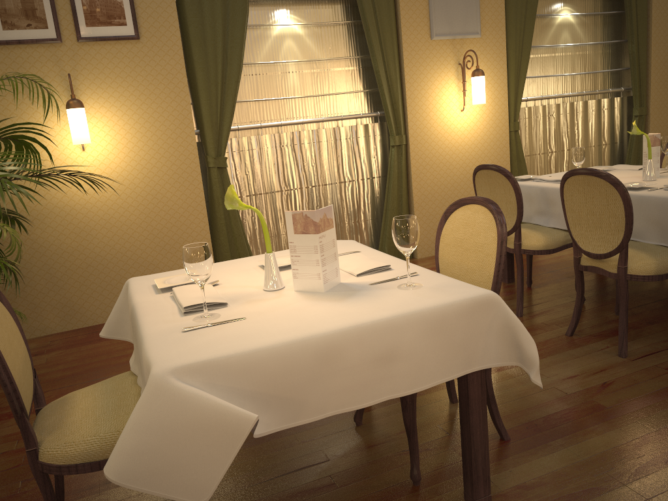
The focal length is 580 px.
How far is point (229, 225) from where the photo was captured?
4.64m

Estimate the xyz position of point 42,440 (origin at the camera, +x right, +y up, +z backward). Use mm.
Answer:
(-864, -564, -1716)

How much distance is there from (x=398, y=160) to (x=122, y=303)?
3.26m

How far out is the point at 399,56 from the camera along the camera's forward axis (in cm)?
500

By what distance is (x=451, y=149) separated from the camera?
17.3ft

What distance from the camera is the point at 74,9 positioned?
12.9 feet

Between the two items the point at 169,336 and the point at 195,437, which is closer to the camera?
the point at 195,437

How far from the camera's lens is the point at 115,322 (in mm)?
2409

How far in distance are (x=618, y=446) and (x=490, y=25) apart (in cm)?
412

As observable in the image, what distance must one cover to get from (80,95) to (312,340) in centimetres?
331

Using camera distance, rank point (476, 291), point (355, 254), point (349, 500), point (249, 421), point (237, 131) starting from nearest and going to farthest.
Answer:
1. point (249, 421)
2. point (476, 291)
3. point (349, 500)
4. point (355, 254)
5. point (237, 131)

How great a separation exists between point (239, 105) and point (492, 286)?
125 inches

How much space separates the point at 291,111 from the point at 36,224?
2151 mm

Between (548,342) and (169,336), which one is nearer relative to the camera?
(169,336)

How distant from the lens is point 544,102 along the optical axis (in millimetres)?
5876

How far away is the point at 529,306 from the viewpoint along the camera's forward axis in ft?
12.4

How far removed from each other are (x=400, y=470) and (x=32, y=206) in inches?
127

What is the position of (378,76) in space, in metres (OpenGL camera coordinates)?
(0.38, 1.48, -4.94)

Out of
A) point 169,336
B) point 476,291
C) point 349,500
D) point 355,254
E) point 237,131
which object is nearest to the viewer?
point 169,336

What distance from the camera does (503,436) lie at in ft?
7.52

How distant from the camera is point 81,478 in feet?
7.67

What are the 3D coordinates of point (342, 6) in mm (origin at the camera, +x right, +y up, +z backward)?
(75, 2069, -4900)

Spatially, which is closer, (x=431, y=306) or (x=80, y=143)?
(x=431, y=306)
